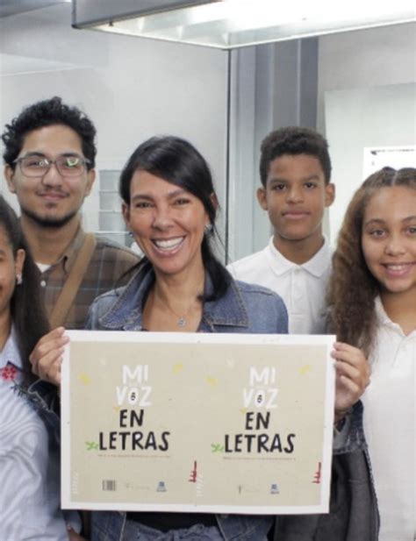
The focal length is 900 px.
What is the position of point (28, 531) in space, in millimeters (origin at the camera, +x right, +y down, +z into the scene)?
(-309, 450, 1544)

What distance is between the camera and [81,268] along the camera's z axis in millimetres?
2238

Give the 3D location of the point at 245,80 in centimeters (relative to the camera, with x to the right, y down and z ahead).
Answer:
(11, -58, 274)

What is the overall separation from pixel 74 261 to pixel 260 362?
80 centimetres

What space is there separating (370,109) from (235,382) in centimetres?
120

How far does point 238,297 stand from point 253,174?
41.0 inches

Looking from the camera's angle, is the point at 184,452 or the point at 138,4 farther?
the point at 138,4

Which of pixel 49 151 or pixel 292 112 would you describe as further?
pixel 292 112

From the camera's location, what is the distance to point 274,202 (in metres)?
2.20

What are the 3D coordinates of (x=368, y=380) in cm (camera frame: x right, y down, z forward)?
(28, 19, 157)

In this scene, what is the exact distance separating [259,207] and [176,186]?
41.4 inches

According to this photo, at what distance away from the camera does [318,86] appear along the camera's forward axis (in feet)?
8.53

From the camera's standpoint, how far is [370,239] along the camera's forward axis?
180 centimetres

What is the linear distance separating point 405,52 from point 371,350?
1.05m

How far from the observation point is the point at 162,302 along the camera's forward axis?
1.69 meters

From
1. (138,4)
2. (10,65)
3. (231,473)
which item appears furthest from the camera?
(10,65)

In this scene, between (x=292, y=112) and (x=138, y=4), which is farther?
(x=292, y=112)

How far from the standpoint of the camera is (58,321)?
2.15 metres

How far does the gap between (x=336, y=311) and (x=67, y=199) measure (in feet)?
2.51

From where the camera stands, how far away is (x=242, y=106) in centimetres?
275

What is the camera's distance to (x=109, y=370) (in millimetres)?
1599

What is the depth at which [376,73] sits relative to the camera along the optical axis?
251cm

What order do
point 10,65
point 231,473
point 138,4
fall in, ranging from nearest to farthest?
point 231,473 → point 138,4 → point 10,65
